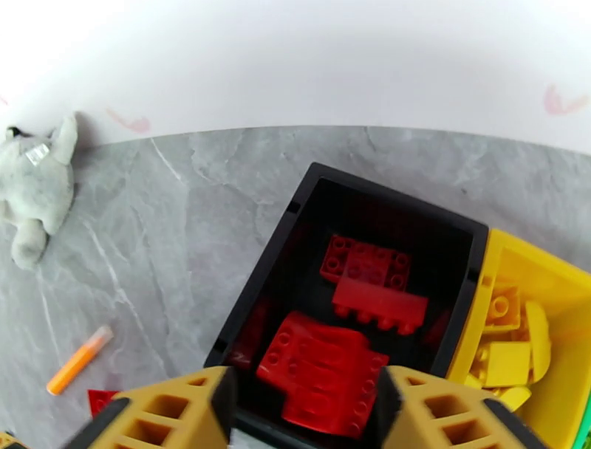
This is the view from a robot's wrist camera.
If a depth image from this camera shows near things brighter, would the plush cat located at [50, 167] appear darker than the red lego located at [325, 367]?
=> yes
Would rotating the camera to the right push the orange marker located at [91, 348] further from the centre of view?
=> yes
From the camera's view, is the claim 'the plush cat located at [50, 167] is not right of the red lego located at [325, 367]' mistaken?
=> no
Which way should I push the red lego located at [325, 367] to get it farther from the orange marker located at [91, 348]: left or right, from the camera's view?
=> right
